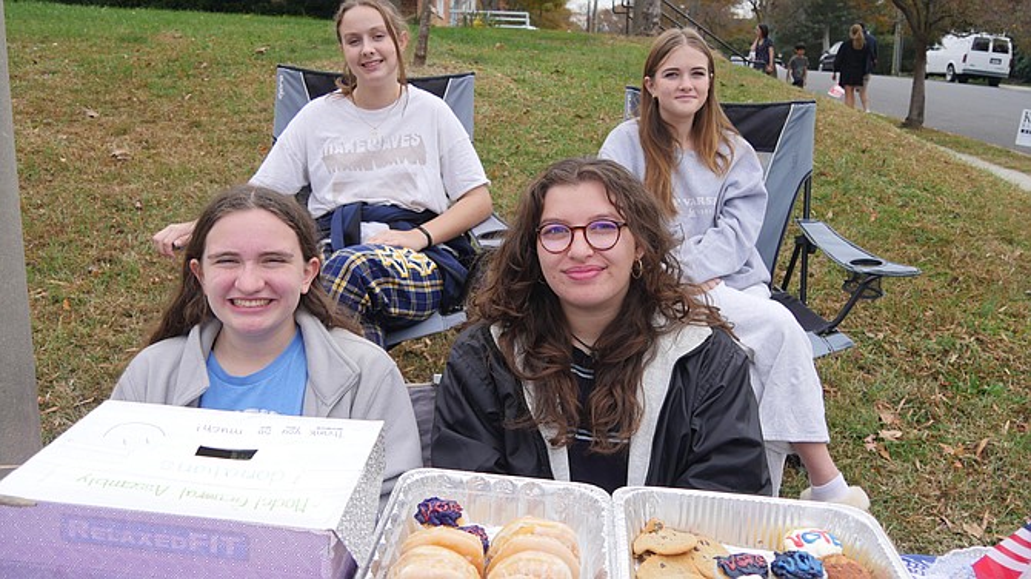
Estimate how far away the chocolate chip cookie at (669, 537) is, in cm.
124.2
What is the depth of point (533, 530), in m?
1.152
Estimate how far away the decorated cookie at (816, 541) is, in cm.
123.9
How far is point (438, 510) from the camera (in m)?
1.248
